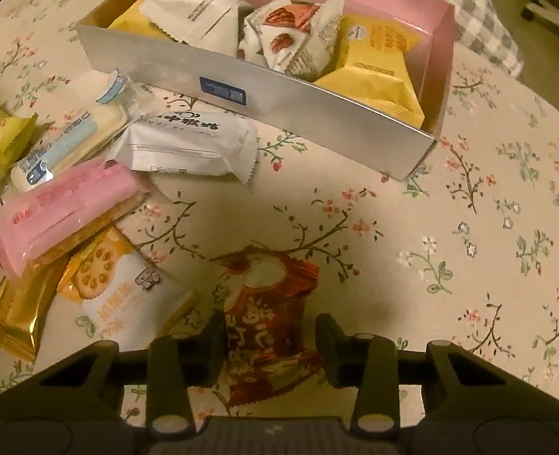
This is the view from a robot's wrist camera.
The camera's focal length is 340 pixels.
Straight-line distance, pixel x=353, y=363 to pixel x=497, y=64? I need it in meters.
0.371 meters
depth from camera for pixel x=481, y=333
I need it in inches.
7.0 inches
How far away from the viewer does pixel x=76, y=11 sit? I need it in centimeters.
25.4 centimeters
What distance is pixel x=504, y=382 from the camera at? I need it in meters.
0.062 meters
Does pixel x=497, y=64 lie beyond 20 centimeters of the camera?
yes
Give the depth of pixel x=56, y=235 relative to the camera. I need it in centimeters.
14.3 centimeters
